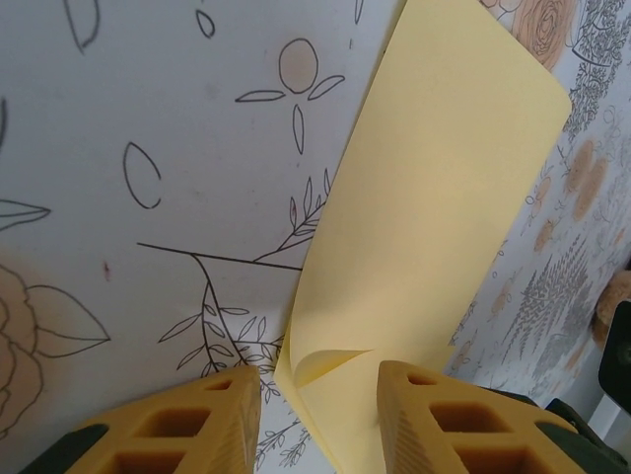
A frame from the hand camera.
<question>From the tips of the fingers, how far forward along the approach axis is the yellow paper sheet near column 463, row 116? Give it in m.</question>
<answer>About 0.046m along the axis.</answer>
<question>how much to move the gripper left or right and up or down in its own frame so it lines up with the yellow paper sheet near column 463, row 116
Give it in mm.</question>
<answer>You'd move 41mm right and 55mm up.</answer>
